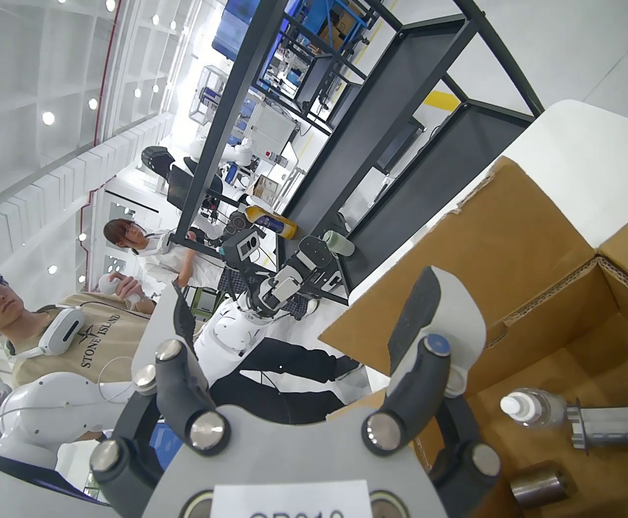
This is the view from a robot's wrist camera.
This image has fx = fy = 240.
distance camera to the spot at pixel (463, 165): 29 in
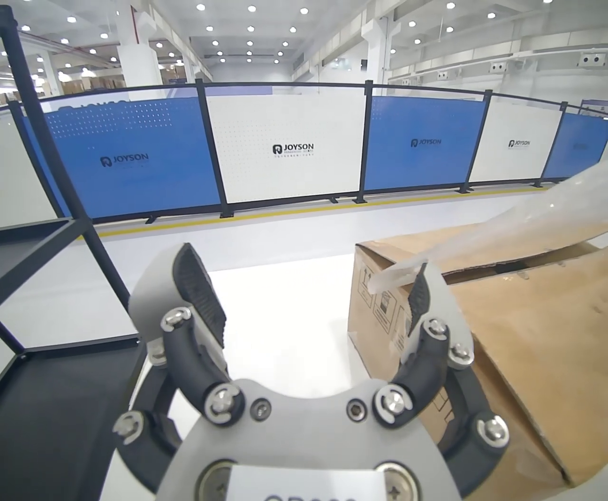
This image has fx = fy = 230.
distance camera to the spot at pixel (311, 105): 79 in
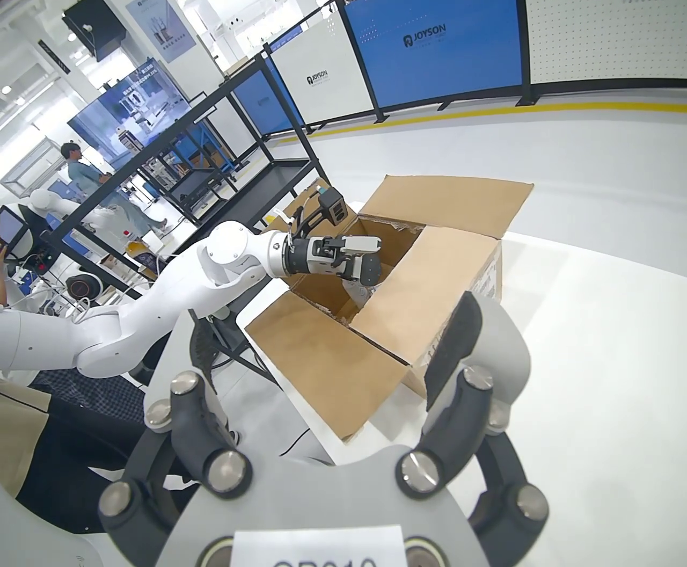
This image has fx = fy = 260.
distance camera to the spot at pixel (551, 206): 49 in
